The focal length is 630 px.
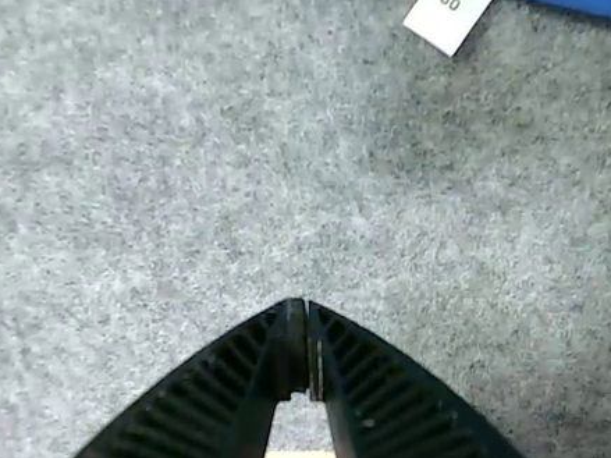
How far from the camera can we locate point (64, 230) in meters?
0.172

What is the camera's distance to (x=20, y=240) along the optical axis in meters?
0.174

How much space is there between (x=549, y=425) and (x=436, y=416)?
101 mm

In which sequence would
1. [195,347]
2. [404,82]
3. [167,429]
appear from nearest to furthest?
[167,429], [404,82], [195,347]

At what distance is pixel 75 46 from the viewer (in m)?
0.155

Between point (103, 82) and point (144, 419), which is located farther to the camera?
point (103, 82)

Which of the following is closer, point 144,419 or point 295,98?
point 144,419

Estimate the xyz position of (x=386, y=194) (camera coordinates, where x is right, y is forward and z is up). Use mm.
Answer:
(20, 159, 9)

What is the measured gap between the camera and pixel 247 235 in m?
0.166

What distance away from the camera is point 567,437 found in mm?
179

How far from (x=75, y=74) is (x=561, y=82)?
0.117 m

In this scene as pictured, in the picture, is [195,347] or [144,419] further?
[195,347]

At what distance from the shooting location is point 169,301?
17.6 centimetres

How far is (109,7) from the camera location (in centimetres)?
15.1

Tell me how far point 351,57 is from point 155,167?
2.23 inches

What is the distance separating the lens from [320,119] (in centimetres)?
15.5

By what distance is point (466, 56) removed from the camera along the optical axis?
0.482 ft

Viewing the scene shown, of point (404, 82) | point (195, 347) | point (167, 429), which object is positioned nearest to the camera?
point (167, 429)

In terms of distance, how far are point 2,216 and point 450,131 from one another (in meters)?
0.119

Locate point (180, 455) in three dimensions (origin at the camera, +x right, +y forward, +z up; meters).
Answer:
(-0.017, 0.089, -0.031)

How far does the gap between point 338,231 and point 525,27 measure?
0.066 m

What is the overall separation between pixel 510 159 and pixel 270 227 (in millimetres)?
63

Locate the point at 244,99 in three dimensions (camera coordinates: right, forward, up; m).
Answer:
(-0.015, 0.155, 0.032)
